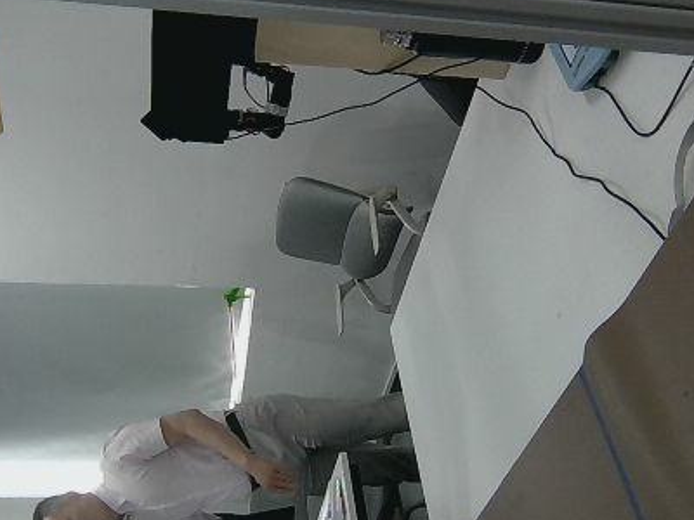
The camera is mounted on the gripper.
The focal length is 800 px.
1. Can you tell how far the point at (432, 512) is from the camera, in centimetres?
152.6
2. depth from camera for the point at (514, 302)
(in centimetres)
122.2
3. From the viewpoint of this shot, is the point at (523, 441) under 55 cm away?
No.
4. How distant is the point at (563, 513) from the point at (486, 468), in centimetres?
46.3
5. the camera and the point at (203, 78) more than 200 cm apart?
No.
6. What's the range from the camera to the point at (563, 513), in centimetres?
83.9
